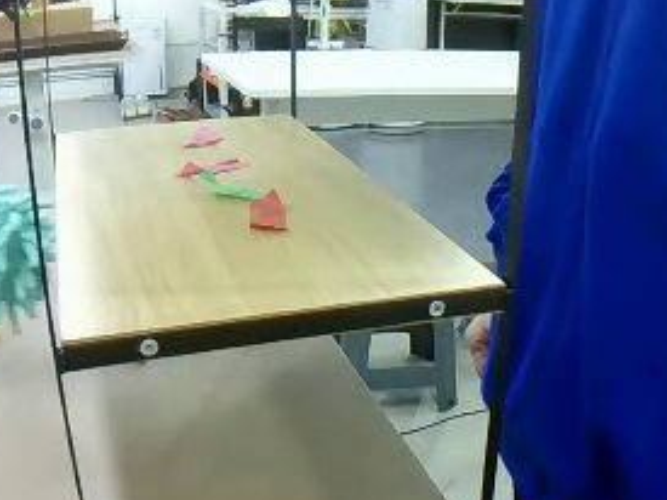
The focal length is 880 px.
Please determine how far apart the surface at x=597, y=341 and the shelf at x=248, y=256 are. In centimetres, please.
21.4 centimetres.
Please determine how far apart the surface at x=624, y=151 and the surface at x=316, y=69 are. In centimetres, please.
170.5 centimetres.
Please determine how far apart the surface at x=297, y=362 and the surface at x=469, y=20 are. In centimetres, please.
683.6 centimetres.
Please determine how far apart the surface at x=81, y=316 and the surface at x=173, y=280 are. In centimetres, please.
5.3 centimetres.
Is it more than 32 centimetres from the camera to the shelf at x=248, y=256? Reply YES or NO.
YES.
At what distance from the camera does the surface at x=173, y=280 appear? In centimetres, please.
40.4 centimetres.
